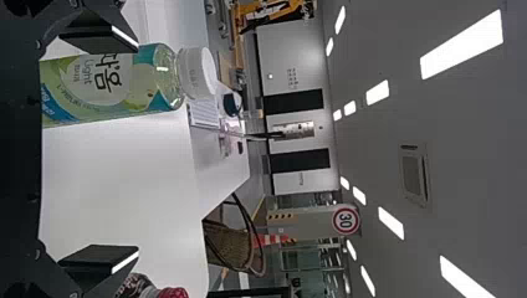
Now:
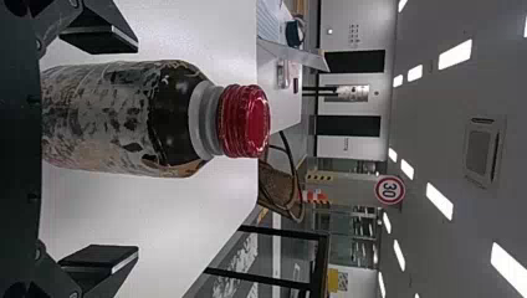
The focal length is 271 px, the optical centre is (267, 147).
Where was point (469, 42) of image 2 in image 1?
[385, 82]
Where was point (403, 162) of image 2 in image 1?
[355, 189]
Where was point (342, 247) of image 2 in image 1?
[314, 283]
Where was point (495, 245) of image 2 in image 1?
[442, 258]
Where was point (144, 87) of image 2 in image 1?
out of view
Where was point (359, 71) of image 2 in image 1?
[302, 109]
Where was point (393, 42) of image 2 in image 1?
[327, 82]
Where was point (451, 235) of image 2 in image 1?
[406, 254]
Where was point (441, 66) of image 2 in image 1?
[369, 102]
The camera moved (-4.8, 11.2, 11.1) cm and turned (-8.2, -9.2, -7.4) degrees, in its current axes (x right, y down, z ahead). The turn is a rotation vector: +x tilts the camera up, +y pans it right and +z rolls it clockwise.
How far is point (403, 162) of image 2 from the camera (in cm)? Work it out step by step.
Same point in image 1: (355, 189)
Lens distortion: small
Corrected for the turn = (355, 189) rotated by (8.2, 9.2, 7.4) degrees = (400, 166)
Shift in y = 166 - 162 = 4 px, too small to triangulate
Depth by eye ≈ 689.7 cm
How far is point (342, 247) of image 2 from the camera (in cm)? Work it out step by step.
Same point in image 1: (314, 283)
Lens distortion: small
Corrected for the turn = (314, 283) rotated by (8.2, 9.2, 7.4) degrees = (341, 249)
Shift in y = 249 - 247 = 2 px, too small to triangulate
Depth by eye ≈ 963.2 cm
